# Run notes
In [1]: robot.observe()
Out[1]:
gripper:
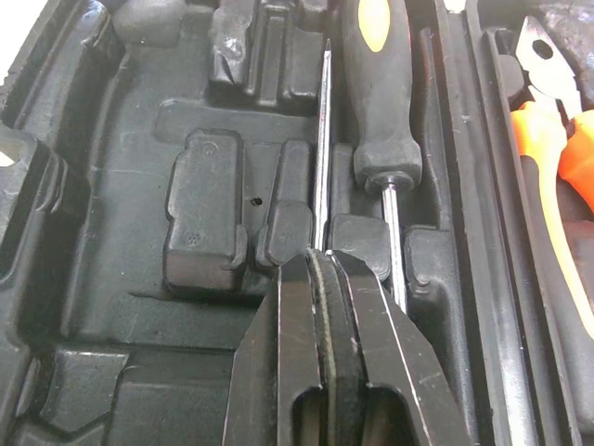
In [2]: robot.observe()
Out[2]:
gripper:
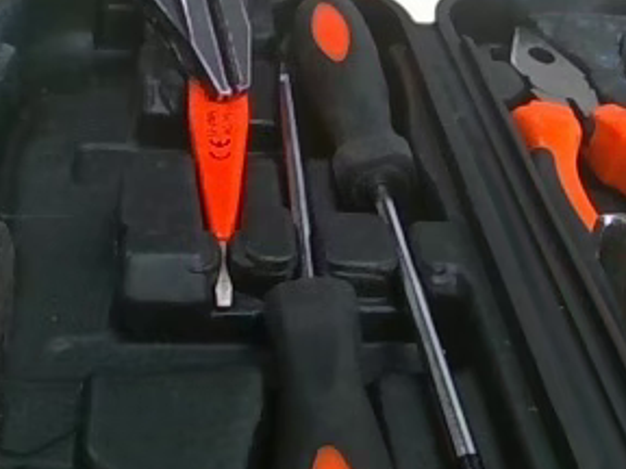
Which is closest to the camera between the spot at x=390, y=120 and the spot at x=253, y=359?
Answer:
From the camera's viewpoint, the closer of the spot at x=390, y=120 and the spot at x=253, y=359 is the spot at x=253, y=359.
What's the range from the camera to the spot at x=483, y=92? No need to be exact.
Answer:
The scene depth at the spot at x=483, y=92 is 26 cm.
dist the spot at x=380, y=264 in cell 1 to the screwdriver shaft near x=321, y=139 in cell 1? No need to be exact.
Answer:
As the crow flies, the spot at x=380, y=264 in cell 1 to the screwdriver shaft near x=321, y=139 in cell 1 is 5 cm.
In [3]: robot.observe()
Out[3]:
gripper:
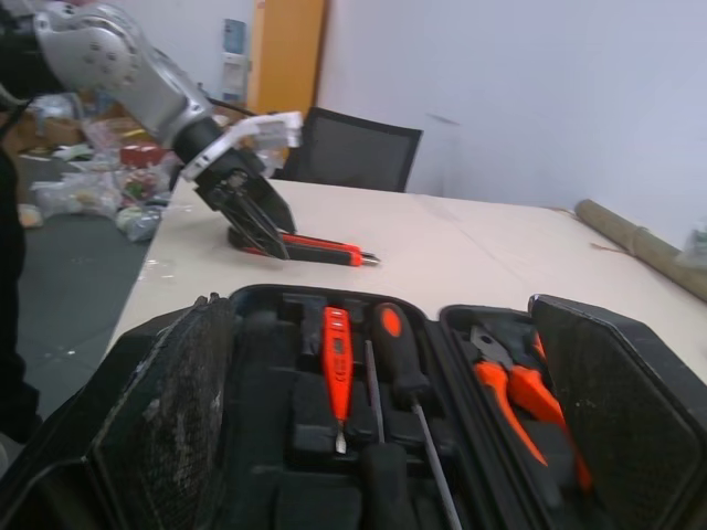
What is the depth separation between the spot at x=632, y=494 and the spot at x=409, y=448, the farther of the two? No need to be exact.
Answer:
Behind the spot at x=632, y=494, at a greater camera distance, sits the spot at x=409, y=448, by 15 cm.
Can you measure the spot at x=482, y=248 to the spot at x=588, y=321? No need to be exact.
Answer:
In the real scene, the spot at x=482, y=248 and the spot at x=588, y=321 are separated by 52 cm, point to point.
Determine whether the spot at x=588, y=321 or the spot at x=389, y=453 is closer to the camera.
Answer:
When the spot at x=588, y=321 and the spot at x=389, y=453 are compared by distance to the camera, the closer is the spot at x=588, y=321.
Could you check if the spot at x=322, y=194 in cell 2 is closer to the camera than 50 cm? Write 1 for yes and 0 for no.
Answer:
1
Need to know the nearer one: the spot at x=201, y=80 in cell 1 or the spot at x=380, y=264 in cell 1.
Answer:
Of the spot at x=201, y=80 in cell 1 and the spot at x=380, y=264 in cell 1, nearest the camera position is the spot at x=380, y=264 in cell 1.
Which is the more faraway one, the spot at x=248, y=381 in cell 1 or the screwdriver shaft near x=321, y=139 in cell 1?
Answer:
Of the spot at x=248, y=381 in cell 1 and the screwdriver shaft near x=321, y=139 in cell 1, the one sitting further away is the screwdriver shaft near x=321, y=139 in cell 1.
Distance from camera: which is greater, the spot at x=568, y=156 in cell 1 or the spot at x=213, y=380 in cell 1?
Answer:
Looking at the spot at x=568, y=156 in cell 1 and the spot at x=213, y=380 in cell 1, the one further back is the spot at x=568, y=156 in cell 1.
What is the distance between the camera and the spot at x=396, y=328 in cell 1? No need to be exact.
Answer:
The scene depth at the spot at x=396, y=328 in cell 1 is 7 cm.
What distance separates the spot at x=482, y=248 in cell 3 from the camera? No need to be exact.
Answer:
The z-distance from the camera to the spot at x=482, y=248 in cell 3 is 58 cm.
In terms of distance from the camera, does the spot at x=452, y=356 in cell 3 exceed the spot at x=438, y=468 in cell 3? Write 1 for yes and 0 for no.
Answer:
1
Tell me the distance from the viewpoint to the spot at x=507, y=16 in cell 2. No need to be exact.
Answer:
The spot at x=507, y=16 in cell 2 appears at a camera distance of 32 cm.
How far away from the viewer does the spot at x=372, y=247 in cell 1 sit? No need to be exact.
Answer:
The z-distance from the camera to the spot at x=372, y=247 in cell 1 is 11 cm.
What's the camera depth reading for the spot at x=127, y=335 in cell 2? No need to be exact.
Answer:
The camera is separated from the spot at x=127, y=335 in cell 2 by 20 cm.
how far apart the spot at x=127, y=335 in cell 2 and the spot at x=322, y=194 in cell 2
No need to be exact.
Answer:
The actual distance between the spot at x=127, y=335 in cell 2 and the spot at x=322, y=194 in cell 2 is close to 7 cm.
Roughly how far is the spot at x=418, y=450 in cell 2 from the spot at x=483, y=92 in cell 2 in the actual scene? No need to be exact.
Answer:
The distance of the spot at x=418, y=450 in cell 2 from the spot at x=483, y=92 in cell 2 is about 12 cm.
